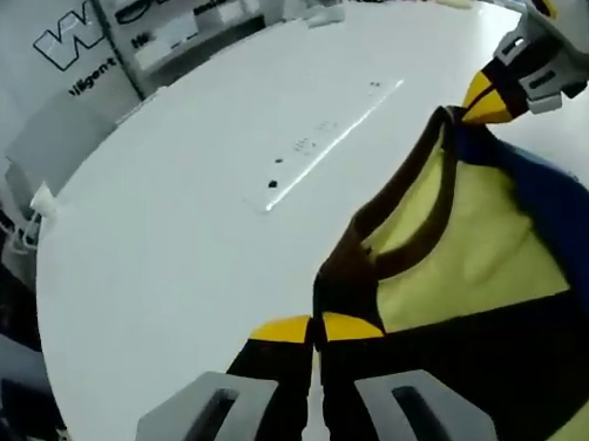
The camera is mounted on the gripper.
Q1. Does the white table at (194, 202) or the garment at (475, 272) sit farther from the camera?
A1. Ranking the white table at (194, 202) and the garment at (475, 272) by depth, the farther comes out as the white table.

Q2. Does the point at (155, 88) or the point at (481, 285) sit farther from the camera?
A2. Ranking the point at (155, 88) and the point at (481, 285) by depth, the farther comes out as the point at (155, 88).

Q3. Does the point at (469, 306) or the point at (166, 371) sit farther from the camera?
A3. Ranking the point at (469, 306) and the point at (166, 371) by depth, the farther comes out as the point at (166, 371).

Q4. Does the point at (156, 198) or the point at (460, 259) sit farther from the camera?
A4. Ranking the point at (156, 198) and the point at (460, 259) by depth, the farther comes out as the point at (156, 198).

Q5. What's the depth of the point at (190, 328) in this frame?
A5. The distance from the camera to the point at (190, 328) is 18.6 centimetres.

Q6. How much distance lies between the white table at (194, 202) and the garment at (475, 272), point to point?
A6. The white table at (194, 202) and the garment at (475, 272) are 28.0 centimetres apart.

